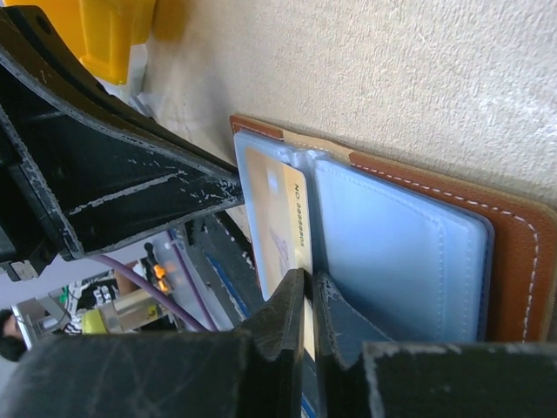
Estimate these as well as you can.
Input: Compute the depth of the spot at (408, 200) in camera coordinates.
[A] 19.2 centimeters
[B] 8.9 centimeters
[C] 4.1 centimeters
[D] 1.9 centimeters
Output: B
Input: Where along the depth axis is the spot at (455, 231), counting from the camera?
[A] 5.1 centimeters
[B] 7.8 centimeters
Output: B
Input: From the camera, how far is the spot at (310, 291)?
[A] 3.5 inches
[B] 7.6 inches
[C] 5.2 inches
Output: C
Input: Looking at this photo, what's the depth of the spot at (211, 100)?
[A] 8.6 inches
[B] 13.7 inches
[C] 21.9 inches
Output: A
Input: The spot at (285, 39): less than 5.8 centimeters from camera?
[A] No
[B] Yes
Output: A
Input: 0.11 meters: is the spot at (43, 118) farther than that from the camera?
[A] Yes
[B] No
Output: A
